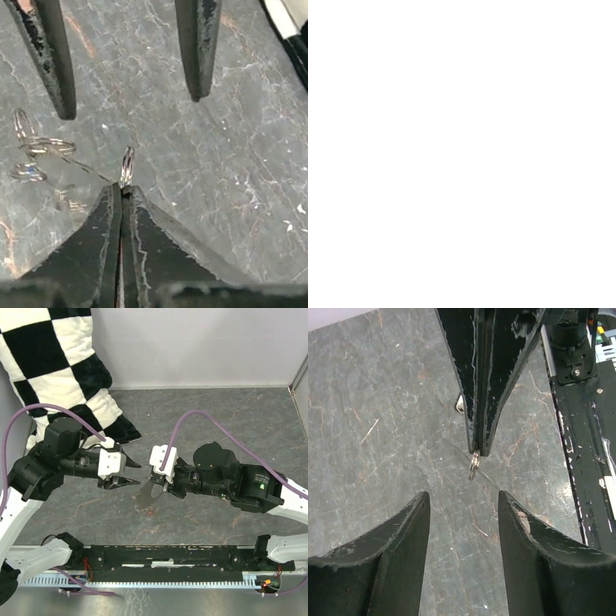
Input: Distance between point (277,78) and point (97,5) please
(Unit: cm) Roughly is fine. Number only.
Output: 22
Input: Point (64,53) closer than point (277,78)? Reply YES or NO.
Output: YES
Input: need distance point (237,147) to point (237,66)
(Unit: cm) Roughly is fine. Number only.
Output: 10
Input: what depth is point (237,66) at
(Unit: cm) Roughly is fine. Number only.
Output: 56
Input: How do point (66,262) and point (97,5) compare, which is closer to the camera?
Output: point (66,262)
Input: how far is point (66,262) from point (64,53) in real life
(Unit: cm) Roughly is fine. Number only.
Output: 6
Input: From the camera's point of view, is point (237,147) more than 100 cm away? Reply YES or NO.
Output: NO
